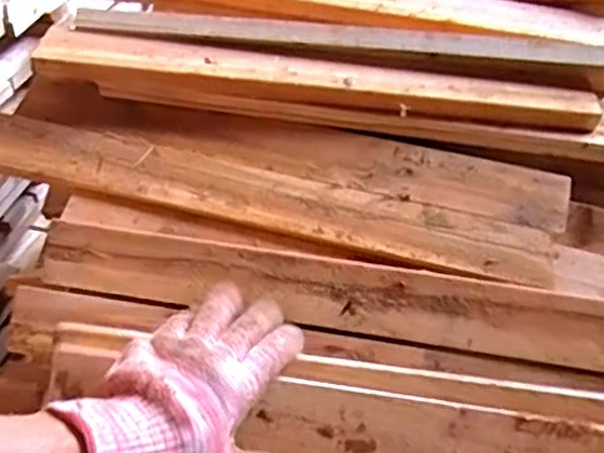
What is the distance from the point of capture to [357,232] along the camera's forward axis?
21.52 inches

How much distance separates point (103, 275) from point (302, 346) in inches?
6.64

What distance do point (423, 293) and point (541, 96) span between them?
0.212 meters

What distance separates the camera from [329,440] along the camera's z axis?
17.62 inches

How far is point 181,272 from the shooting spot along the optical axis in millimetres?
515

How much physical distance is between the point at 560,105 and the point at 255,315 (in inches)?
12.41

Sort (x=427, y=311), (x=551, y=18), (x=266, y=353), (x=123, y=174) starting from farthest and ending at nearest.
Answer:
(x=551, y=18)
(x=123, y=174)
(x=427, y=311)
(x=266, y=353)

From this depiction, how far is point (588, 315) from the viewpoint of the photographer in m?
0.492

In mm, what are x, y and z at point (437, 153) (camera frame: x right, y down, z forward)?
(115, -62, 574)

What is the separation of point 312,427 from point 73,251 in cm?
23.2

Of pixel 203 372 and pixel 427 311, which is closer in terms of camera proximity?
pixel 203 372

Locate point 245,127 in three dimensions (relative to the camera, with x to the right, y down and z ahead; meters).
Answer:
(-0.050, -0.087, 0.588)

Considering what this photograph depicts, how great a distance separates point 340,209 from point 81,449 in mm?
288

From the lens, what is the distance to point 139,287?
519mm

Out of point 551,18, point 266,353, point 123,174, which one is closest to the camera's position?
point 266,353

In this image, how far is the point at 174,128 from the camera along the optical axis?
0.587 meters

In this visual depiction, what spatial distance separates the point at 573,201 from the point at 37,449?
1.512ft

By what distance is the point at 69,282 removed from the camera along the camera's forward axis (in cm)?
52.2

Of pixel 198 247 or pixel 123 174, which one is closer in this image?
pixel 198 247

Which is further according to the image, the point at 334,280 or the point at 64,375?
the point at 334,280

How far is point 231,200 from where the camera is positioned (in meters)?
0.556

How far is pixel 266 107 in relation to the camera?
1.905ft

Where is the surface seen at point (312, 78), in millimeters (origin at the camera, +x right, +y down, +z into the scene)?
(9, -127, 573)
